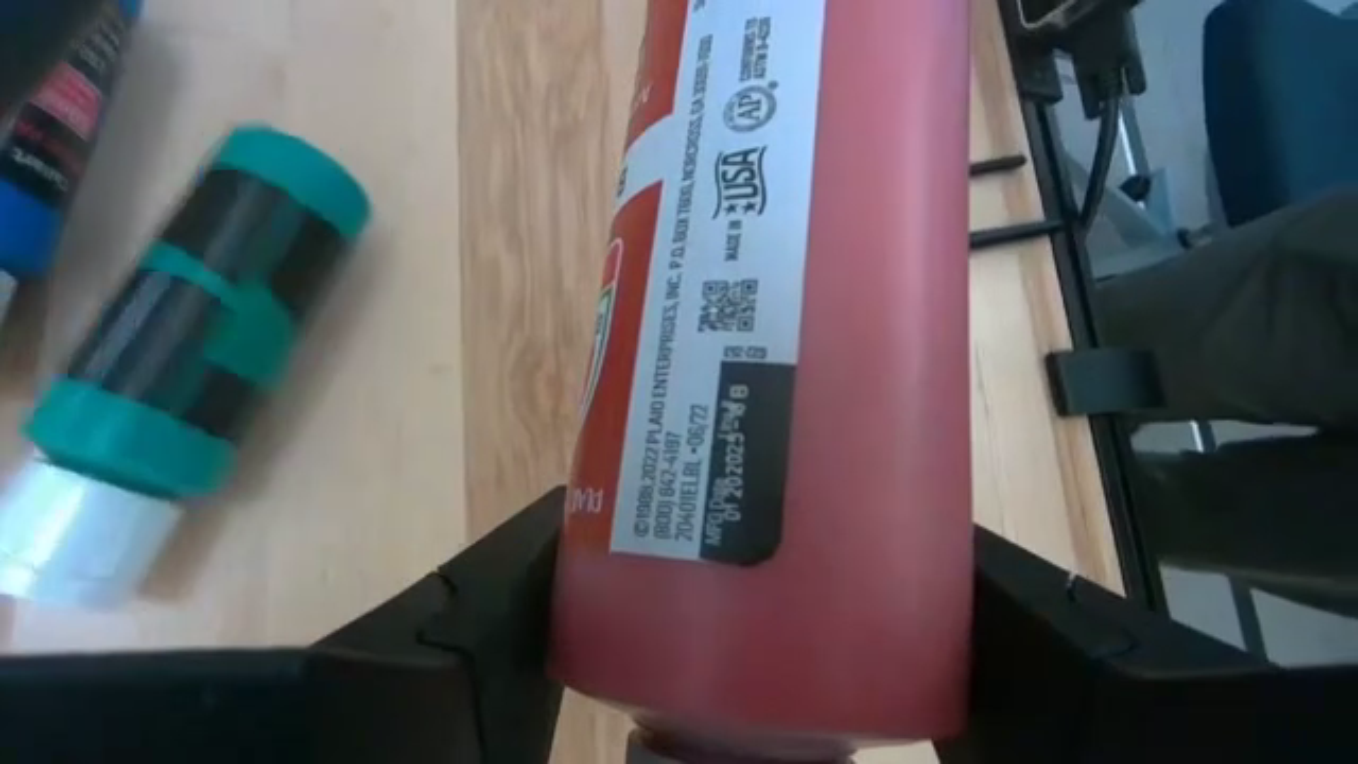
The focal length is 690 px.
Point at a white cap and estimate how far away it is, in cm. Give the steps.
Location: (88, 531)
Endpoints: (55, 600), (98, 482)
Size in the image = sqrt((98 - 55)**2 + (600 - 482)**2) = 126 px
Physical size ~ 2.1 cm
Distance = focal length * physical size / size in the image = 690 * 2.1 / 126 = 11.5 cm
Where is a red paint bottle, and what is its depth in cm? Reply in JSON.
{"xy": [760, 614], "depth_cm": 6.4}
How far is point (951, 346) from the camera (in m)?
0.07
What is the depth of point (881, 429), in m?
0.07
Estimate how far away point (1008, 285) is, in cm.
26.5
